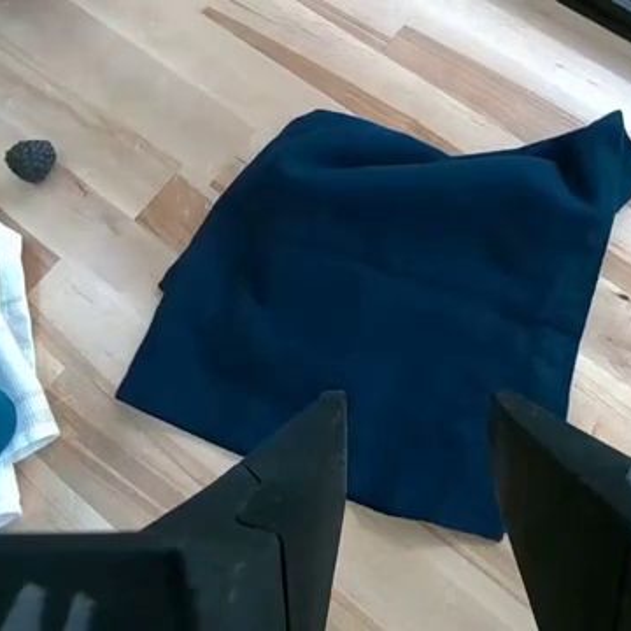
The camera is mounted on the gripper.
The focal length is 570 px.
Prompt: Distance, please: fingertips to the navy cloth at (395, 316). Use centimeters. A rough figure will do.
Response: 20 cm

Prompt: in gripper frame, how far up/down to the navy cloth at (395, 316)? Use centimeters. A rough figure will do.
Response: 5 cm down

